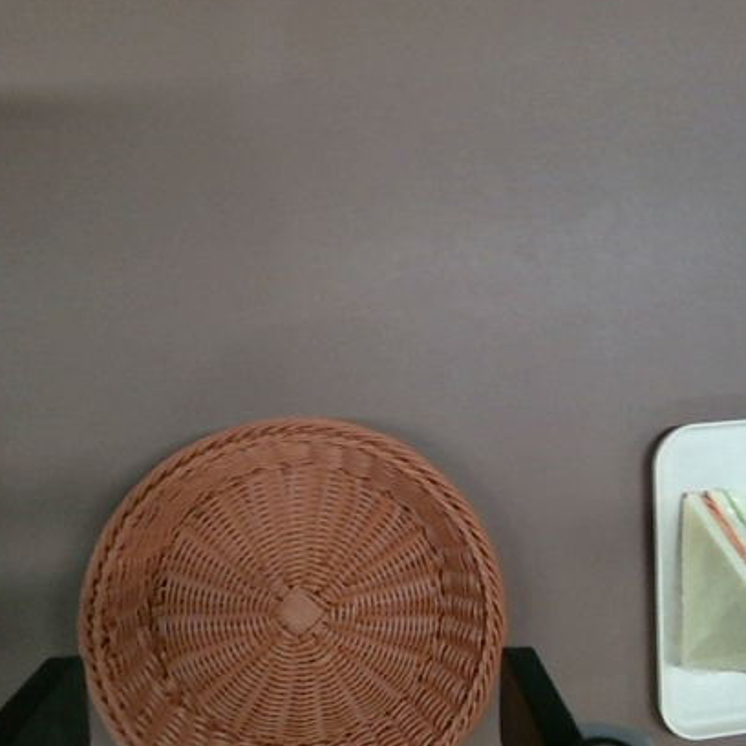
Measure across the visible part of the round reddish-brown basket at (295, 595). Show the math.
Actual size ≈ 29.2 cm
Opposite edges: (81, 622), (503, 622)
Size in the image = 503 − 81 = 422 px
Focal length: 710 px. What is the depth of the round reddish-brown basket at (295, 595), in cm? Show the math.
Depth = focal length × actual size / size in the image = 710 × 29.2 / 422 = 49.1 cm
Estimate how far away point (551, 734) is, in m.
0.116
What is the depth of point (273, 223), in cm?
51.7
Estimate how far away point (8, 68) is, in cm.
48.7
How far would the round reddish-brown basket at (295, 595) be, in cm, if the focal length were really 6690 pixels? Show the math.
Depth = focal length × actual size / size in the image = 6690 × 29.2 / 422 = 462.9 cm
